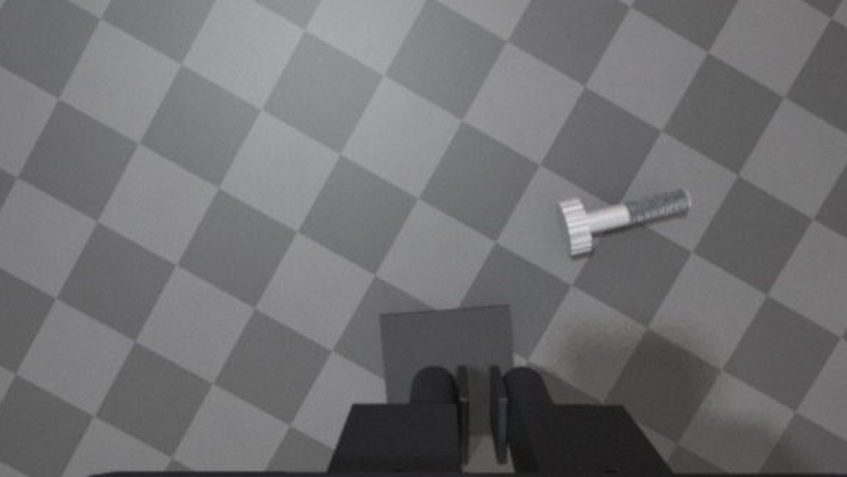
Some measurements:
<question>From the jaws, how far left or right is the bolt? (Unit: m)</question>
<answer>right: 0.037 metres</answer>
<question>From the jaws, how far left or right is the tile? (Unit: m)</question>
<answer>left: 0.008 metres</answer>
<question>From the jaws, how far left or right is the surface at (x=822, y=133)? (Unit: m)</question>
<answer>right: 0.128 metres</answer>
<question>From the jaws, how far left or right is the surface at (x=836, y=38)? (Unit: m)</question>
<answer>right: 0.131 metres</answer>
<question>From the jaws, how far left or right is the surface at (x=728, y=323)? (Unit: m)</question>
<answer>right: 0.095 metres</answer>
